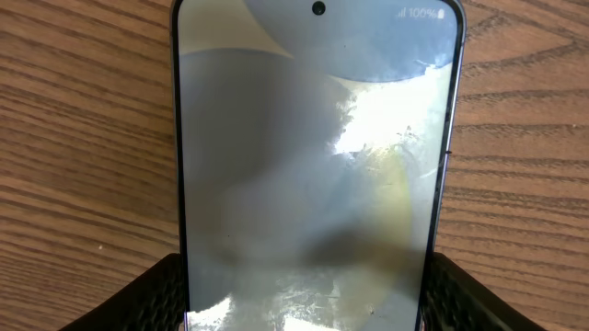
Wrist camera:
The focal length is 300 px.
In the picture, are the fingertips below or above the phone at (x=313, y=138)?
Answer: below
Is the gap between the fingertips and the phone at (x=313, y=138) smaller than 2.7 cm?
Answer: no
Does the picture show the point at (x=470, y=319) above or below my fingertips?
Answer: below
